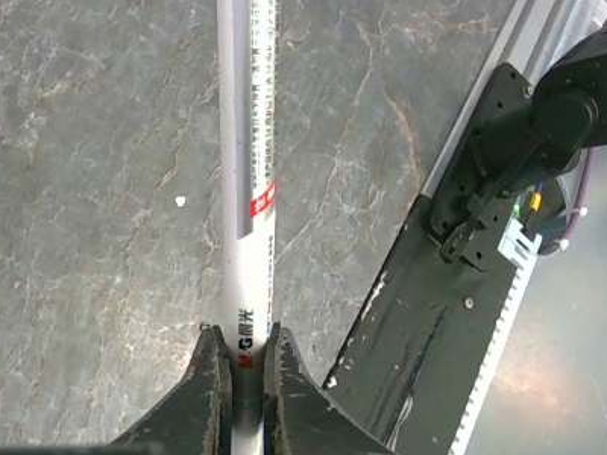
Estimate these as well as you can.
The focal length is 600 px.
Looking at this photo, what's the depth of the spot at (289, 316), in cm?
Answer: 40.2
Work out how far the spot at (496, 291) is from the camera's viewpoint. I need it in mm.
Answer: 501
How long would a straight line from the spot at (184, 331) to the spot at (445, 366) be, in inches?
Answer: 8.2
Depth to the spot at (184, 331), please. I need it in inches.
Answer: 14.2
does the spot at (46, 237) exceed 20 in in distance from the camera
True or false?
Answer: false
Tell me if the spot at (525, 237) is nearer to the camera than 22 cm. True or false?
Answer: false
